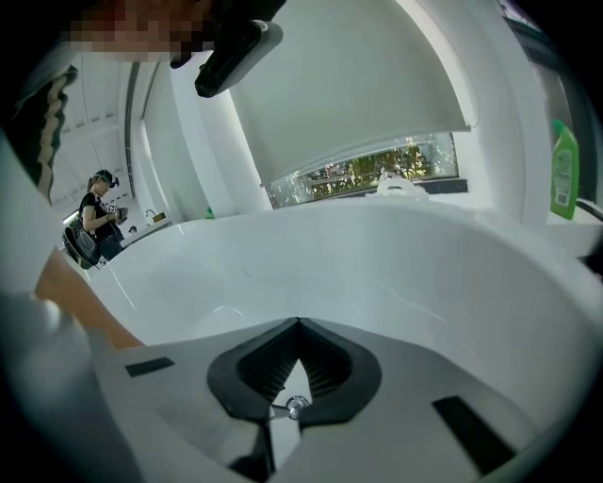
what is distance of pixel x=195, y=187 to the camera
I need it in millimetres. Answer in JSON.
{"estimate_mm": 910}

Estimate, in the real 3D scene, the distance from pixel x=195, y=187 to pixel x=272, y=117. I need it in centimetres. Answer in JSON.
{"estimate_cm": 86.1}

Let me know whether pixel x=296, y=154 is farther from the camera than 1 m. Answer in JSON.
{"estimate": false}

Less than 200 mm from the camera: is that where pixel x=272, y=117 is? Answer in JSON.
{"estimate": false}

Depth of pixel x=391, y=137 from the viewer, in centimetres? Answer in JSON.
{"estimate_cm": 30.9}

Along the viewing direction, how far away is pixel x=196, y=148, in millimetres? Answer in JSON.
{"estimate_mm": 466}

